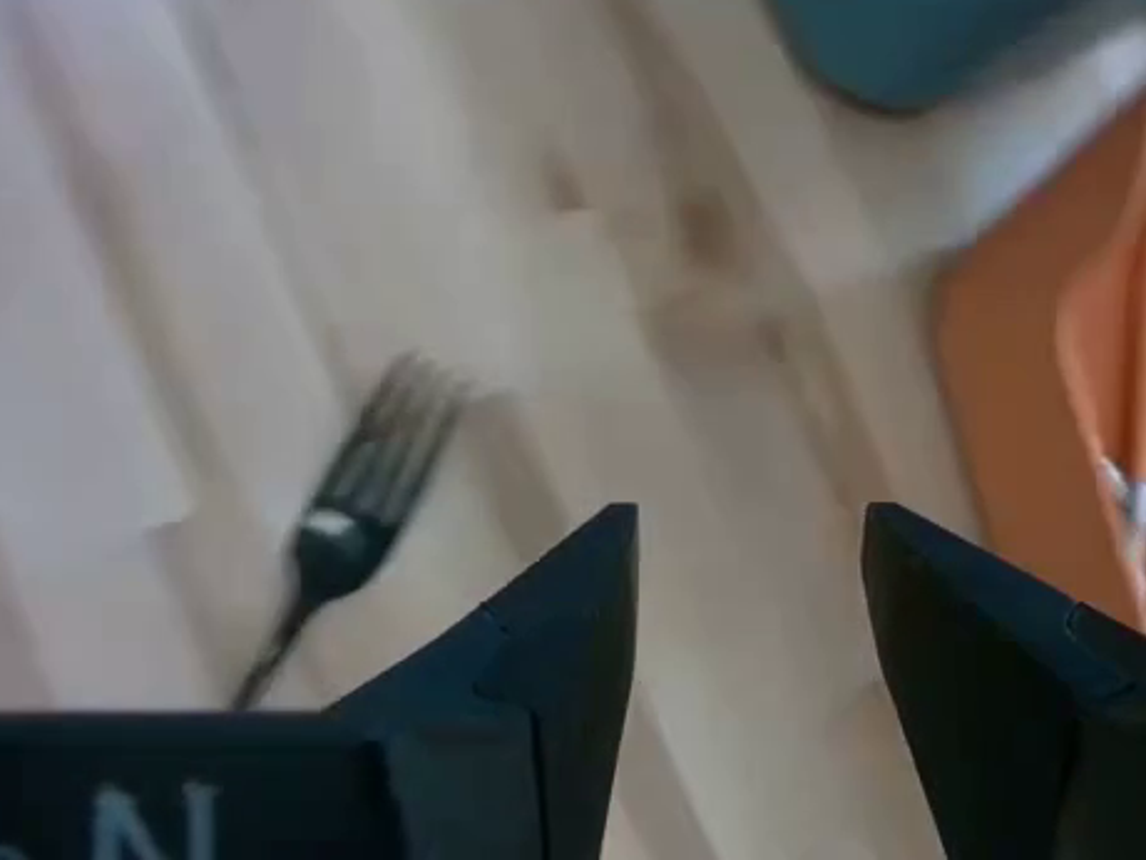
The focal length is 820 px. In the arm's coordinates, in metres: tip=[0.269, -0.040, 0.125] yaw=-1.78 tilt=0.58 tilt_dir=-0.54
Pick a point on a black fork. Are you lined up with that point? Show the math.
Black fork: pixel (351, 525)
Where the gripper would land: (638, 556)
Gap right in the picture: about -0.078 m
Gap up in the picture: about 0.008 m
Picture right, in the arm's axes = (cos(yaw), sin(yaw)) = (cos(-1.78), sin(-1.78)) = (-0.208, -0.978)
Picture up, in the arm's axes = (-sin(yaw), cos(yaw)) = (0.978, -0.208)
Move = gap right * picture right + gap up * picture up = -0.078 * (-0.208, -0.978) + 0.008 * (0.978, -0.208) = (0.024, 0.075) m
Goal = tip + move = (0.269, -0.040) + (0.024, 0.075) = (0.293, 0.035) m
Length of the move = sqrt(0.024^2 + 0.075^2) = 0.079 m
Lined up (within 0.02 m)? 0.079 >= 0.02, so no
